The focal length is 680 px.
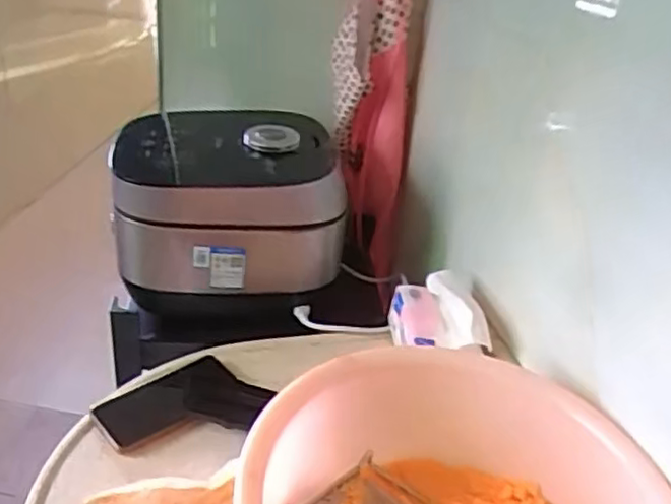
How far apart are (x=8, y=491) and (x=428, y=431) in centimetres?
140.7

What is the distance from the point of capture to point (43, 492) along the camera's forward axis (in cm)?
64.9

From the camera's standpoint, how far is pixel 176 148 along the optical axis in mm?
972

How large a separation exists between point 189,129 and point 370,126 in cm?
28.0

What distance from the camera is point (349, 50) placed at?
953 millimetres

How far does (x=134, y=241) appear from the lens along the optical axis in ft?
2.84

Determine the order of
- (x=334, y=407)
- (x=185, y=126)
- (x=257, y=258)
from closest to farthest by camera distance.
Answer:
(x=334, y=407)
(x=257, y=258)
(x=185, y=126)

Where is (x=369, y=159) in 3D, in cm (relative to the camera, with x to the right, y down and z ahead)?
(5.7, -15.5, 113.0)

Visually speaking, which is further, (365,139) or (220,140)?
(365,139)

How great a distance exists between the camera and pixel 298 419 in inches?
25.14

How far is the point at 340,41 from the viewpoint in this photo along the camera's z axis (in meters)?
0.97

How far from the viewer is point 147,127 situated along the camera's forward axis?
95.9cm

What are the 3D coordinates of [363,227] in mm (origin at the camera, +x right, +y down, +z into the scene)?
(48, -43, 1167)

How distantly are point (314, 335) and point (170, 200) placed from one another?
25.4 cm

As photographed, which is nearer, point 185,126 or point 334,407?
point 334,407

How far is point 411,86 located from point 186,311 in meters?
0.48

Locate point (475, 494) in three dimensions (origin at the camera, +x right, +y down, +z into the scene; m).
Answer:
(0.143, 0.247, 0.690)

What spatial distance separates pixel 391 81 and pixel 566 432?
1.849ft

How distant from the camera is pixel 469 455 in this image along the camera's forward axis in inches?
27.74

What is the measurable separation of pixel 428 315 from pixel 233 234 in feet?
0.88

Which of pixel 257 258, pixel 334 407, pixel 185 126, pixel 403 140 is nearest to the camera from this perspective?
pixel 334 407

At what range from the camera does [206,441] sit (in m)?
0.72

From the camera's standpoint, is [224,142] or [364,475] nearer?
[364,475]
